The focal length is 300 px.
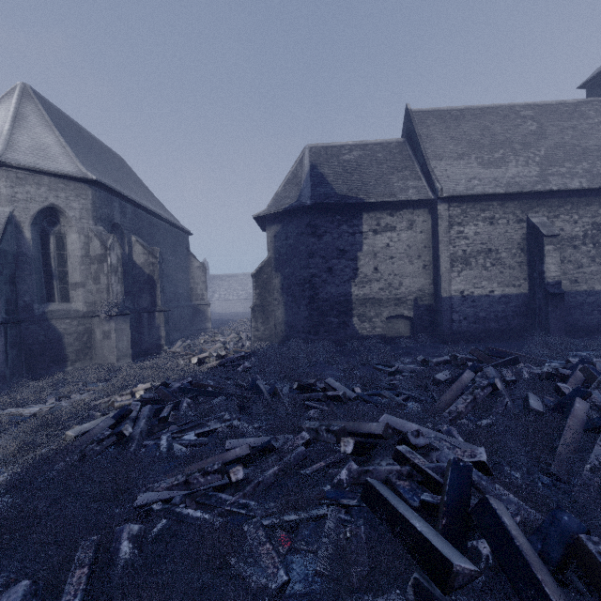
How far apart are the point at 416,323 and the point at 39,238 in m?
16.3

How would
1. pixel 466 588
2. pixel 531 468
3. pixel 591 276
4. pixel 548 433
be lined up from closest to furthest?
pixel 466 588 → pixel 531 468 → pixel 548 433 → pixel 591 276

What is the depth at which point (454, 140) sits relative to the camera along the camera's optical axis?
16188 millimetres

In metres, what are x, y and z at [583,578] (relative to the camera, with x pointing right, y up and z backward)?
(2.11, -2.07, -2.24)

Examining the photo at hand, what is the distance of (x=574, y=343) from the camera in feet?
39.6

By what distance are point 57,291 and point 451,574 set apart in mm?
14050

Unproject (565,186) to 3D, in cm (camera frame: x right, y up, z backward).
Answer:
(1208, 520, -1369)

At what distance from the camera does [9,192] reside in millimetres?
10172

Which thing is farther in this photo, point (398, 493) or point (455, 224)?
point (455, 224)

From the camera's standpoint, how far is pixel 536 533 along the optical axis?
8.37 ft

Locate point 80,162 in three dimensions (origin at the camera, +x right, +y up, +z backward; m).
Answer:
(-8.94, 5.58, -12.20)

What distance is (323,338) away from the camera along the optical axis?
49.2ft

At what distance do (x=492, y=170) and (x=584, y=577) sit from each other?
16799mm

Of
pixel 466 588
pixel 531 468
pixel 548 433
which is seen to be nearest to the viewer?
pixel 466 588

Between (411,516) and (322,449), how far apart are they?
1.79m

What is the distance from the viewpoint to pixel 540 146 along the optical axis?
15625 millimetres

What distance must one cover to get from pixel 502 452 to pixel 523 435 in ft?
1.91

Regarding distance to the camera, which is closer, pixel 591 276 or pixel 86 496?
pixel 86 496

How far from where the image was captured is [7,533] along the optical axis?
314cm

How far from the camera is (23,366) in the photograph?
1036 centimetres

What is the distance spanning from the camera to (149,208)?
16188 mm

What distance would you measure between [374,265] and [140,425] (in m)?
12.1

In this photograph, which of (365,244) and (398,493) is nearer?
(398,493)
